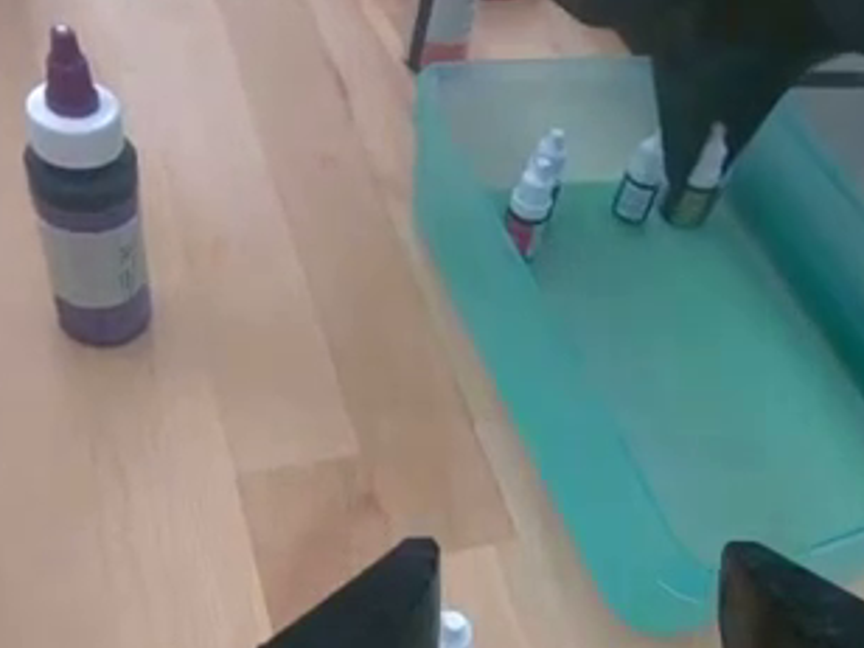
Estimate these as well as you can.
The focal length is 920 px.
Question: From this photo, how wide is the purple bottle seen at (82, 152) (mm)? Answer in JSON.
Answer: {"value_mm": 33}

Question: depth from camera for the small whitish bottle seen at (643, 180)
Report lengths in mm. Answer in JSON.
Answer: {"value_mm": 443}

